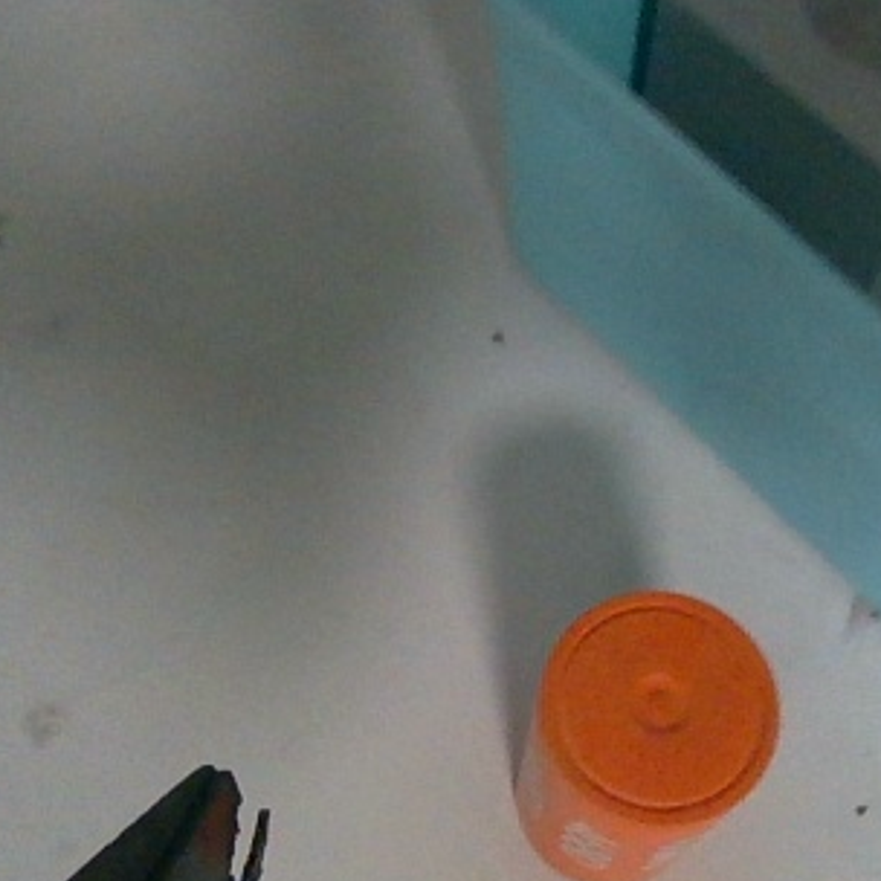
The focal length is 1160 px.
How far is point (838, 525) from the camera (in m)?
0.296
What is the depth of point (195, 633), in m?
0.295
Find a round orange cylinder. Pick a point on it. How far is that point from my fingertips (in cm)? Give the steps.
Where the fingertips would meet: at (657, 777), depth ≈ 10.0 cm
Round orange cylinder: at (653, 737), depth ≈ 20.9 cm
Forward = object depth − fingertip depth = 20.9 − 10.0 = 10.9 cm
Right of the fingertips ≈ 0.8 cm
Down from the fingertips ≈ 1.7 cm
Straight-line distance = √(forward² + right² + down²) = √(10.9² + 0.8² + 1.7²) = 11.1 cm
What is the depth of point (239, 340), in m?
0.334
